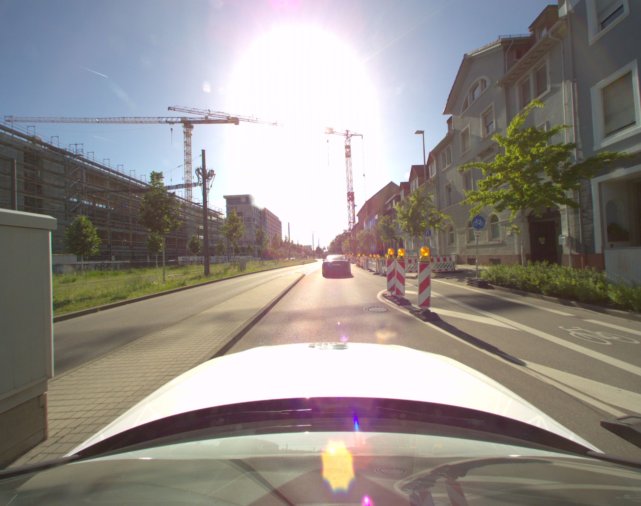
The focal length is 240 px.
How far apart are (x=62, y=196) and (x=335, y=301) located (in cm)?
5671

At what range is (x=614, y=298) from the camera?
572 cm

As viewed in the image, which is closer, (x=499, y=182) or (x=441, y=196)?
(x=499, y=182)

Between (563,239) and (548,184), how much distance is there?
16.1 ft

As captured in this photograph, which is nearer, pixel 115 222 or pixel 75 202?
pixel 75 202

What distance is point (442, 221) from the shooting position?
1941cm

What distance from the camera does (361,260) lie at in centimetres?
2588

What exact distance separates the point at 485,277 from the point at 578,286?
3.72m

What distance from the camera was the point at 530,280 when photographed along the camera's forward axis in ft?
26.0

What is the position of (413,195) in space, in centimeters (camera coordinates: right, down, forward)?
(686, -427, 1862)

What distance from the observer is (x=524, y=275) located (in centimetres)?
821

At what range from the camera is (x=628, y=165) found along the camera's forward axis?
882 cm

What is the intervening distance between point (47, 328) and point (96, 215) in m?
60.5

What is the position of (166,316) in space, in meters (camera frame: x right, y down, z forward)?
(-4.10, 1.66, 6.19)

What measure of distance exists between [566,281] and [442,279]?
18.7 ft

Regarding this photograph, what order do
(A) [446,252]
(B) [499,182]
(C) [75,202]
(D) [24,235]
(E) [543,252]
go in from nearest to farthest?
(D) [24,235], (B) [499,182], (E) [543,252], (A) [446,252], (C) [75,202]

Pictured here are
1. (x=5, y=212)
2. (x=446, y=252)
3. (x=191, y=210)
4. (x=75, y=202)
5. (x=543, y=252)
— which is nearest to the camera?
(x=5, y=212)

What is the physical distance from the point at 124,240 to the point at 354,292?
70.3 meters

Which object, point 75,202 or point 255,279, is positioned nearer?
point 255,279

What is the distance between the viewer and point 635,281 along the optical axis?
19.4ft

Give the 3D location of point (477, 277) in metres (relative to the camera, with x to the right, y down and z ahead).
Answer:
(7.64, 1.27, 12.02)

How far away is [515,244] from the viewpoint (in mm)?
14302

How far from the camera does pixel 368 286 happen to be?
1072cm
